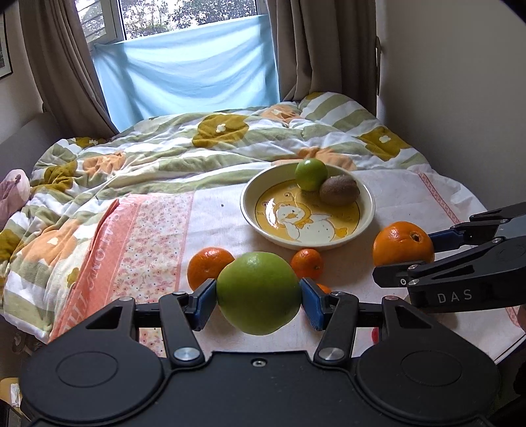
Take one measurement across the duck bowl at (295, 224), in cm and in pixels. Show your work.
Real size ≈ 19.4 cm
Edges: (240, 202), (374, 211)
Size in the image = sqrt((374 - 240)^2 + (211 - 202)^2) = 134 px
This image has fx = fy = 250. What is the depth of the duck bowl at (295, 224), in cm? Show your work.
Distance = focal length * real size / size in the image = 250 * 19.4 / 134 = 36.2 cm
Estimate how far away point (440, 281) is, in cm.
10.4
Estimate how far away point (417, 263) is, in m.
0.14
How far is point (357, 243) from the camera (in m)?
0.32
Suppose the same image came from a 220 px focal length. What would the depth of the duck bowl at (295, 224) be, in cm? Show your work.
Distance = focal length * real size / size in the image = 220 * 19.4 / 134 = 31.9 cm
